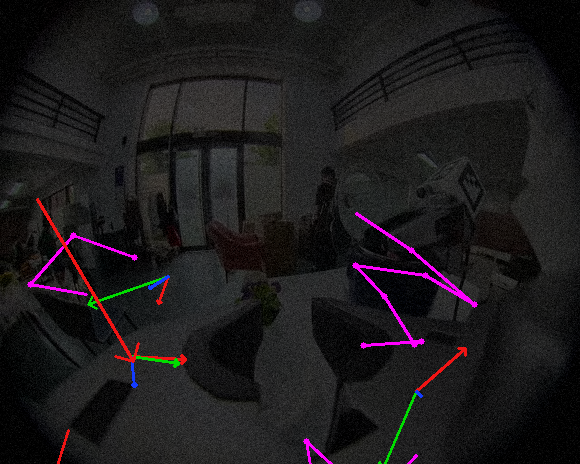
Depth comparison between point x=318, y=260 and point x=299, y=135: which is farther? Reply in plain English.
From the camera's viewpoint, the farther of point x=318, y=260 and point x=299, y=135 is point x=299, y=135.
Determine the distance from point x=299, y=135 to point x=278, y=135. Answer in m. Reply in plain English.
The distance of point x=299, y=135 from point x=278, y=135 is about 0.49 meters.
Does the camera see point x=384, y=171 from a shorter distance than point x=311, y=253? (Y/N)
N.
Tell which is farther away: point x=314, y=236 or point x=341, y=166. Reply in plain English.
Between point x=314, y=236 and point x=341, y=166, the more distant from the lens is point x=341, y=166.
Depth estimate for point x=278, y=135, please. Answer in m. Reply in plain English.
The range from the camera to point x=278, y=135 is 2.84 meters.
